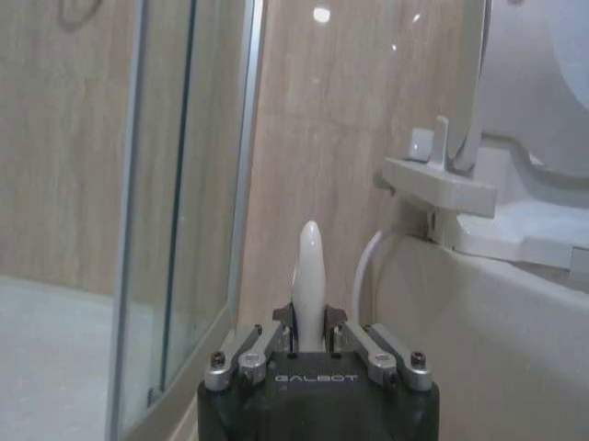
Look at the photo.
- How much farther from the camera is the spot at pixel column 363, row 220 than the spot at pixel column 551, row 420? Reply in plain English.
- From the viewpoint, the spot at pixel column 363, row 220 is farther than the spot at pixel column 551, row 420 by approximately 55.4 centimetres.
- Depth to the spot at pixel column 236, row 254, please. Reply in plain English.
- The estimated depth of the spot at pixel column 236, row 254 from the camera is 82.7 centimetres.
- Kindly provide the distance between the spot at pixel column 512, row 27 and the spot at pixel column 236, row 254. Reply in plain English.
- A straight line from the spot at pixel column 512, row 27 to the spot at pixel column 236, row 254 would be 68.4 centimetres long.
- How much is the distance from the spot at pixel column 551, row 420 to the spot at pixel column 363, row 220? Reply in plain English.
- From the spot at pixel column 551, row 420 to the spot at pixel column 363, row 220 it is 57.5 centimetres.
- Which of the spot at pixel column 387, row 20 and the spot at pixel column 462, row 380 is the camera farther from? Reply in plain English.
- Comparing the spot at pixel column 462, row 380 and the spot at pixel column 387, row 20, the more distant object is the spot at pixel column 387, row 20.
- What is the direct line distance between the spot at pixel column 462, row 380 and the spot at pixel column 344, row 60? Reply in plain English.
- Between the spot at pixel column 462, row 380 and the spot at pixel column 344, row 60, the distance is 65.8 centimetres.
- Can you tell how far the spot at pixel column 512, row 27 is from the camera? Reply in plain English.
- The camera sees the spot at pixel column 512, row 27 at a depth of 44.4 centimetres.
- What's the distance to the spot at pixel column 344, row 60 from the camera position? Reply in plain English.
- The camera's distance to the spot at pixel column 344, row 60 comes out to 81.0 centimetres.
